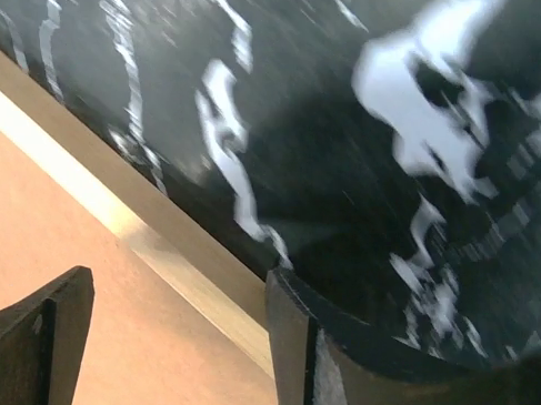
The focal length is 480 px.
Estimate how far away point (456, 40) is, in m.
0.096
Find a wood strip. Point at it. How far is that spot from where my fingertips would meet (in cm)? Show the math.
Where the fingertips would meet: at (175, 277), depth ~ 14.9 cm
Wood strip: at (204, 273), depth ~ 14.7 cm
Forward = object depth - fingertip depth = 14.7 - 14.9 = -0.2 cm
Right of the fingertips ~ 0.9 cm
Down from the fingertips ~ -0.1 cm
Distance = sqrt(forward**2 + right**2 + down**2) = sqrt((-0.2)**2 + 0.9**2 + (-0.1)**2) = 0.9 cm
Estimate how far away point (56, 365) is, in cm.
10.6
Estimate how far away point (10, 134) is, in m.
0.164
